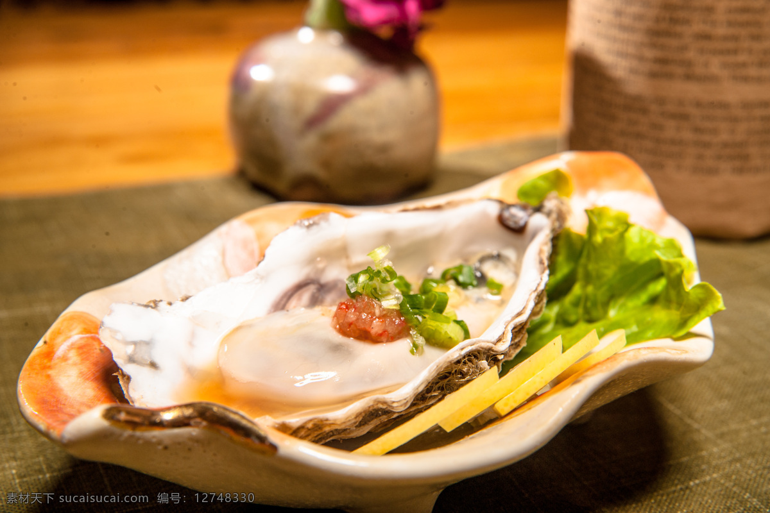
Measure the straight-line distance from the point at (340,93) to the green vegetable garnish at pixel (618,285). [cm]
Approximately 16.9 cm
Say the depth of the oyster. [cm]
Approximately 27.4 cm
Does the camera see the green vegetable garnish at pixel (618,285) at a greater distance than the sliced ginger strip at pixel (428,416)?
Yes
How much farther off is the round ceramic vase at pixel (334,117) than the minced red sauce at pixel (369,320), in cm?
Approximately 15.5 cm
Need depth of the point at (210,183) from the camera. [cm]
Approximately 48.2 cm
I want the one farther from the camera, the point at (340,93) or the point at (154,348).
The point at (340,93)
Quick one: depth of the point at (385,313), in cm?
Approximately 27.0 cm
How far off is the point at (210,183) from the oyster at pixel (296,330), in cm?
Approximately 22.3 cm
